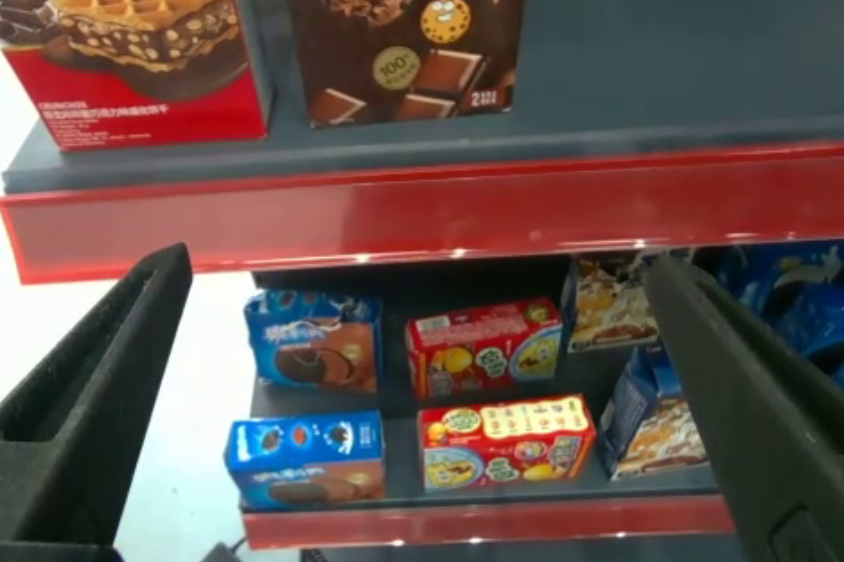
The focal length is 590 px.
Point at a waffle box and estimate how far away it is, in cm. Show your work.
Position in the image: (130, 45)
Edge pixels: (9, 61), (261, 61)
Apparent size = 261 - 9 = 252 px
Real size ≈ 9.8 cm
Distance from the camera = focal length · real size / apparent size = 590 · 9.8 / 252 = 22.9 cm
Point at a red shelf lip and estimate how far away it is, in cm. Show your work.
Position in the image: (760, 194)
Edge pixels: (471, 165), (476, 255)
Apparent size = √((476 - 471)² + (255 - 165)²) = 90 px
Real size ≈ 3.9 cm
Distance from the camera = focal length · real size / apparent size = 590 · 3.9 / 90 = 25.6 cm
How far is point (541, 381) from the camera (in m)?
0.59
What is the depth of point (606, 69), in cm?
26.6
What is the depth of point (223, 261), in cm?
25.3
